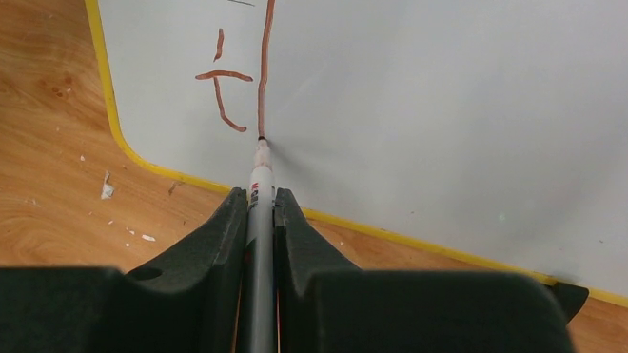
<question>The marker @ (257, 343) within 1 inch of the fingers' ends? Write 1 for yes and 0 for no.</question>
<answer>0</answer>
